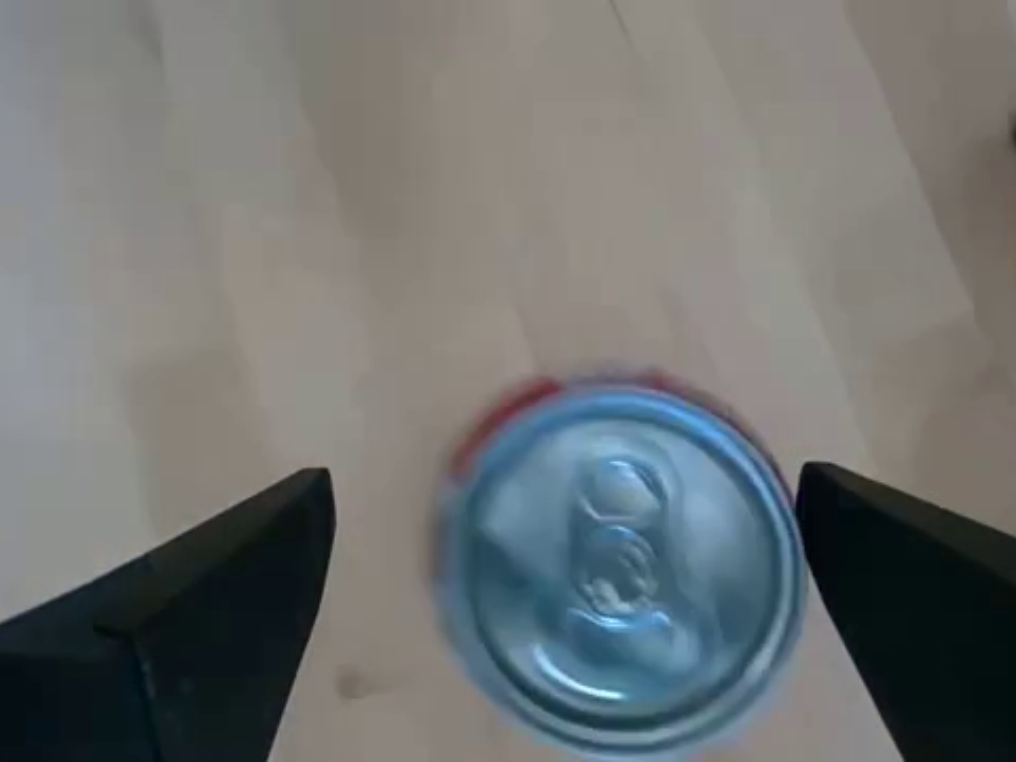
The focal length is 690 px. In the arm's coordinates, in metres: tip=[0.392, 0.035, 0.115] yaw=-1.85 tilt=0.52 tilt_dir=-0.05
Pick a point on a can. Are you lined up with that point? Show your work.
Can: at (619, 574)
Going straight down, the gripper lands at: (581, 492)
Error right in the image: about 0.010 m
Error up in the image: about -0.024 m
Image right, in the arm's axes = (cos(yaw), sin(yaw)) = (cos(-1.85), sin(-1.85)) = (-0.276, -0.961)
Image up, in the arm's axes = (-sin(yaw), cos(yaw)) = (0.961, -0.276)
Move = error right * image right + error up * image up = 0.010 * (-0.276, -0.961) + (-0.024) * (0.961, -0.276) = (-0.026, -0.003) m
Target = tip + move = (0.392, 0.035) + (-0.026, -0.003) = (0.366, 0.032) m
Distance to move = sqrt((-0.026)^2 + (-0.003)^2) = 0.026 m
Lined up (within 0.02 m)? 0.026 >= 0.02, so no
